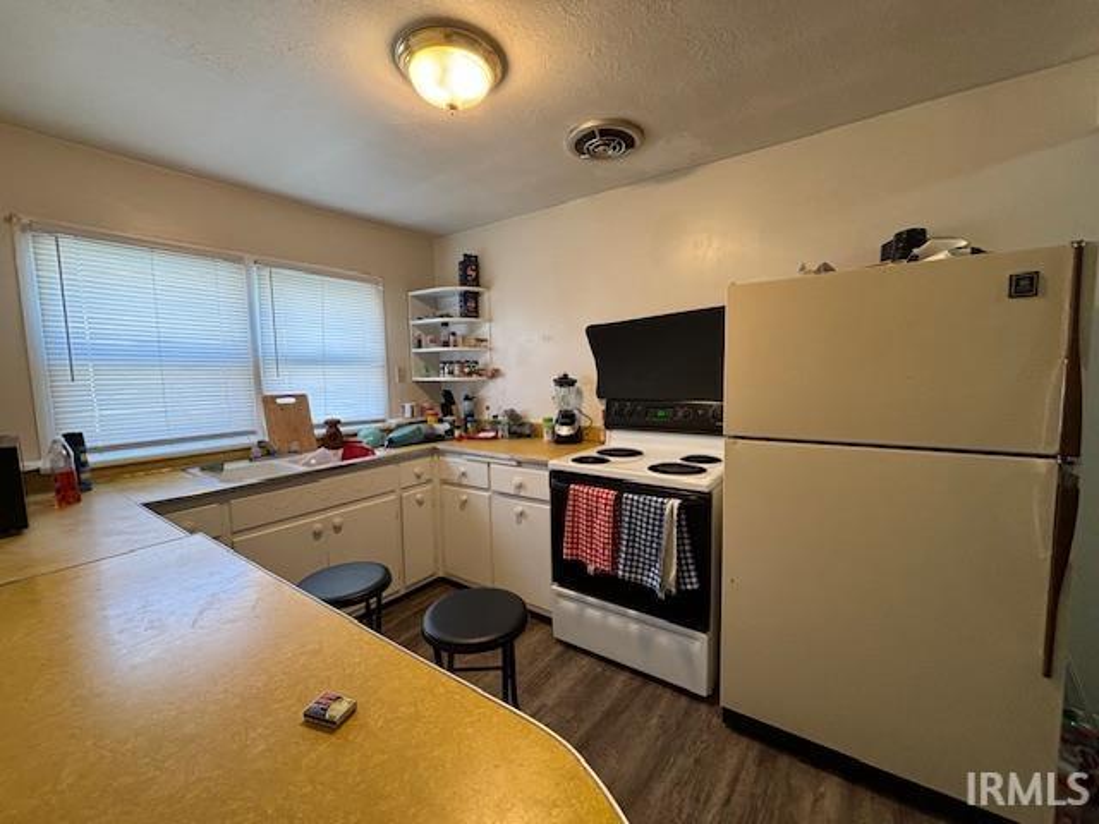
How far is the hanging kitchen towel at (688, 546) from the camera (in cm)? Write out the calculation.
Edges: (681, 502), (681, 592)
Physical size: about 33.9 cm
Size in the image = 592 - 502 = 90 px
Focal length: about 450 px
Distance from the camera = focal length * physical size / size in the image = 450 * 33.9 / 90 = 169.5 cm
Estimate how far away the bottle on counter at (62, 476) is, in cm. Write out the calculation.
Edges: (55, 437), (69, 506)
Physical size: about 26.8 cm
Size in the image = sqrt((69 - 55)^2 + (506 - 437)^2) = 70 px
Distance from the camera = focal length * physical size / size in the image = 450 * 26.8 / 70 = 172.3 cm
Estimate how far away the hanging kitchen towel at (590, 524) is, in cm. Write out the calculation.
Edges: (592, 485), (588, 572)
Physical size: about 36.4 cm
Size in the image = sqrt((592 - 588)^2 + (572 - 485)^2) = 87 px
Distance from the camera = focal length * physical size / size in the image = 450 * 36.4 / 87 = 188.3 cm
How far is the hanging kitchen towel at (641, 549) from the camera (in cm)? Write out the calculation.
Edges: (644, 494), (639, 585)
Physical size: about 35.7 cm
Size in the image = sqrt((644 - 639)^2 + (585 - 494)^2) = 91 px
Distance from the camera = focal length * physical size / size in the image = 450 * 35.7 / 91 = 176.5 cm
